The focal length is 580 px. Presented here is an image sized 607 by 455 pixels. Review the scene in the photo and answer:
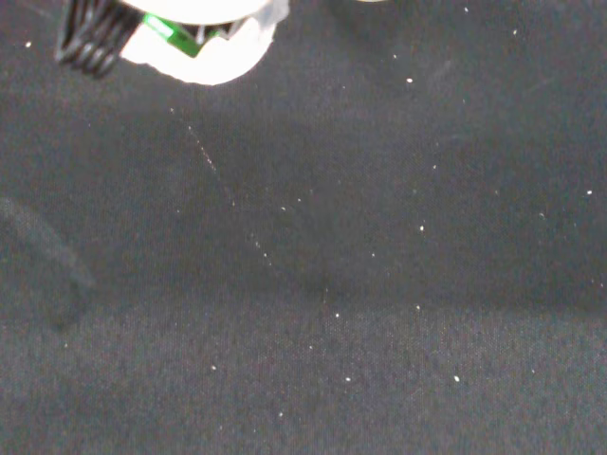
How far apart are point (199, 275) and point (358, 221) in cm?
5.5

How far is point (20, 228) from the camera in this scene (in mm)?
179

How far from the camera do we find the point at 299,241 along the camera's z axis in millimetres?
190

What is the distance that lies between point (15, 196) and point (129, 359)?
0.201ft

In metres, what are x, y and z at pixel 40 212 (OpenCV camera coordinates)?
(-0.082, -0.005, 0.180)

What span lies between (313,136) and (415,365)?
83mm

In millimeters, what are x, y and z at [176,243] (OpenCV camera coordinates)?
(-41, 5, 185)

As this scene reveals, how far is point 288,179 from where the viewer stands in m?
0.192

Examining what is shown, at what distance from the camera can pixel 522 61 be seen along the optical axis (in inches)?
8.25

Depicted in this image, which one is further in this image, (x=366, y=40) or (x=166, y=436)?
(x=366, y=40)

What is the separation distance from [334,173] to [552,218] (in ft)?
0.255

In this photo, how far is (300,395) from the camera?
0.601 ft

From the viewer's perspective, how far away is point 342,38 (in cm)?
20.2

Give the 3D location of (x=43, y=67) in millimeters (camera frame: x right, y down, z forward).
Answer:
(-84, -51, 186)

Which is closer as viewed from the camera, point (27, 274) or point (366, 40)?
point (27, 274)

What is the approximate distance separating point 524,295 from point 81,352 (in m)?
0.144

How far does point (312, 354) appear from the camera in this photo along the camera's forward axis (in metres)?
0.185

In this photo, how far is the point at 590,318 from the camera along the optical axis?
7.85 inches

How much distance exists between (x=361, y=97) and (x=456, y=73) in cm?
3.6

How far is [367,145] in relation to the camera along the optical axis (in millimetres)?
198
